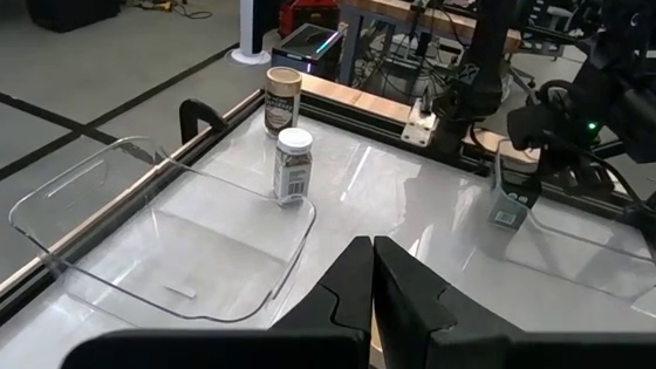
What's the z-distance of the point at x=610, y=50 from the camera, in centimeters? 39.0 cm
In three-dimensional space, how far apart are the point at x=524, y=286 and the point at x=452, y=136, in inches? 11.4 in
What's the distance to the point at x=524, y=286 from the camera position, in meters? 0.501 m
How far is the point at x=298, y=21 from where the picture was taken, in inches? 133.3 in
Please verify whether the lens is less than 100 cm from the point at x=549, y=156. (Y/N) Y
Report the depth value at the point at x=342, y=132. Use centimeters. 73.7 cm
